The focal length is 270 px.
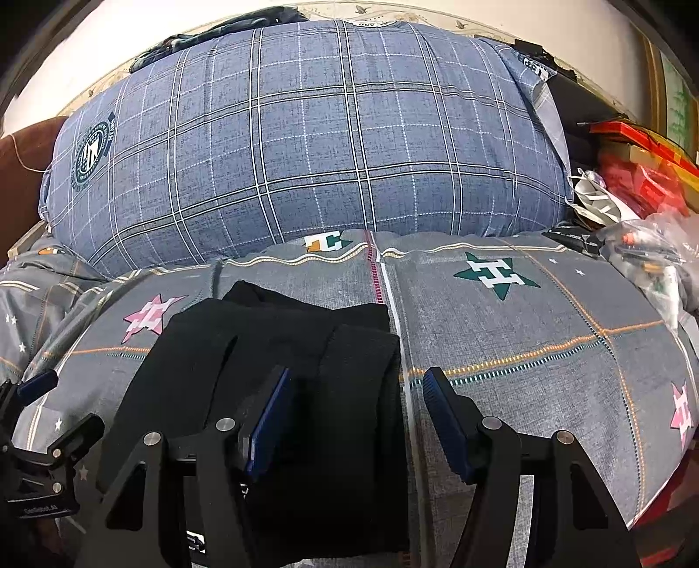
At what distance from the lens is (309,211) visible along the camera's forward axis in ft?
1.31

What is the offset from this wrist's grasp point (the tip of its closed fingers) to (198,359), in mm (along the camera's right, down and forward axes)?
(-98, -1, 14)

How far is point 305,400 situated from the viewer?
13.0 cm

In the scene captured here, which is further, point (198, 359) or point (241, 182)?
point (241, 182)

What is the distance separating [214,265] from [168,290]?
0.259 ft

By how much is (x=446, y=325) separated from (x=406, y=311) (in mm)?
39

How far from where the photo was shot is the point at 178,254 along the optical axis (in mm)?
393

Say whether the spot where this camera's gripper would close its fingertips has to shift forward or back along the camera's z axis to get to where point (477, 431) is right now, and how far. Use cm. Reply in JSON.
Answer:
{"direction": "back", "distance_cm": 5.8}

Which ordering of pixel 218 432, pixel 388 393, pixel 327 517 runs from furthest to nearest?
pixel 388 393 > pixel 327 517 > pixel 218 432

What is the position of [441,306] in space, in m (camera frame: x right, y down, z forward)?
(0.081, 0.005, 0.247)

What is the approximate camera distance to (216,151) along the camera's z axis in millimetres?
337

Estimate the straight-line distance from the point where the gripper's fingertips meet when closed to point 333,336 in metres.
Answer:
0.04

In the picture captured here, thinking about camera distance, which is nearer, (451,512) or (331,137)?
(451,512)

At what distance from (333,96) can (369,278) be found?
31.3 cm

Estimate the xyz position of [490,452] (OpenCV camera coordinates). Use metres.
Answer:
(0.039, 0.044, 0.062)

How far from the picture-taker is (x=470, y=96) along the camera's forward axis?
35.3 cm

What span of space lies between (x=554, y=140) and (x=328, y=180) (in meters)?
0.49

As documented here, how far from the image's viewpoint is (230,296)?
22.3 centimetres

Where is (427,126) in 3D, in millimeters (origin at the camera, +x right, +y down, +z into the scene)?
(118, -289, 366)

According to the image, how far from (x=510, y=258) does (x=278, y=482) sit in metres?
0.36

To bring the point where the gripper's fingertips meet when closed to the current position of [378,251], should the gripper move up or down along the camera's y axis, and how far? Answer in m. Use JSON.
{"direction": "up", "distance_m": 0.098}

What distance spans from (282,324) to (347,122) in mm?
350

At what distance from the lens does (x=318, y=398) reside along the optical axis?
0.428 ft

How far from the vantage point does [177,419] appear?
11.5 cm

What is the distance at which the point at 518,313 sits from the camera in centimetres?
23.3

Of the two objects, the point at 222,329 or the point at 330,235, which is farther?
the point at 330,235

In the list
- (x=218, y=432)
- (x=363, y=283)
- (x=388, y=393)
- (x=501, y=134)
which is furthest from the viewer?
(x=501, y=134)
